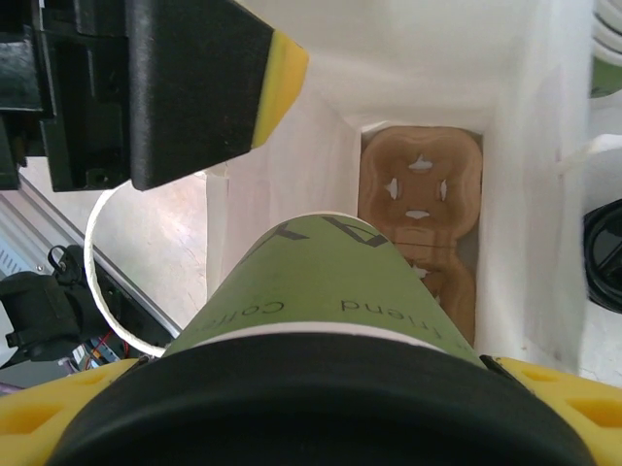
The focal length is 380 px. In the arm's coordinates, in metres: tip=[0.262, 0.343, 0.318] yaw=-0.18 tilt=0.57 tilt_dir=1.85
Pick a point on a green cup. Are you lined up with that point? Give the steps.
Green cup: at (321, 282)
Spot straight below the gripper: (312, 378)
Error right in the picture: about 0.006 m
Error up in the picture: about 0.024 m
Picture right, in the arm's axes = (cos(yaw), sin(yaw)) = (cos(-0.18), sin(-0.18)) = (0.984, -0.179)
Picture up, in the arm's axes = (-sin(yaw), cos(yaw)) = (0.179, 0.984)
Move = error right * picture right + error up * picture up = 0.006 * (0.984, -0.179) + 0.024 * (0.179, 0.984) = (0.010, 0.023) m
Target = tip + move = (0.262, 0.343) + (0.010, 0.023) = (0.272, 0.366) m
Length of the move = sqrt(0.010^2 + 0.023^2) = 0.025 m
Lined up (within 0.02 m)? 0.025 >= 0.02, so no
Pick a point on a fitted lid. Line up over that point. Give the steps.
Fitted lid: at (292, 417)
Spot straight below the gripper: (312, 378)
Error right in the picture: about 0.009 m, after correcting for the viewing angle (in raw pixels, the point is left of the landing spot)
Error up in the picture: about 0.009 m, after correcting for the viewing angle (in raw pixels, the point is below the landing spot)
Picture right, in the arm's axes = (cos(yaw), sin(yaw)) = (cos(-0.18), sin(-0.18)) = (0.984, -0.179)
Picture up, in the arm's axes = (-sin(yaw), cos(yaw)) = (0.179, 0.984)
Move = error right * picture right + error up * picture up = 0.009 * (0.984, -0.179) + 0.009 * (0.179, 0.984) = (0.010, 0.007) m
Target = tip + move = (0.262, 0.343) + (0.010, 0.007) = (0.272, 0.350) m
Length of the move = sqrt(0.010^2 + 0.007^2) = 0.012 m
Lined up before moving (within 0.02 m)? 0.012 < 0.02, so yes
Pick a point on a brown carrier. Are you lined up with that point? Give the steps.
Brown carrier: at (418, 184)
Spot straight below the gripper: (312, 378)
Error right in the picture: about 0.026 m
Error up in the picture: about 0.091 m
Picture right, in the arm's axes = (cos(yaw), sin(yaw)) = (cos(-0.18), sin(-0.18)) = (0.984, -0.179)
Picture up, in the arm's axes = (-sin(yaw), cos(yaw)) = (0.179, 0.984)
Move = error right * picture right + error up * picture up = 0.026 * (0.984, -0.179) + 0.091 * (0.179, 0.984) = (0.042, 0.085) m
Target = tip + move = (0.262, 0.343) + (0.042, 0.085) = (0.304, 0.428) m
Length of the move = sqrt(0.042^2 + 0.085^2) = 0.095 m
Lined up (within 0.02 m)? 0.095 >= 0.02, so no
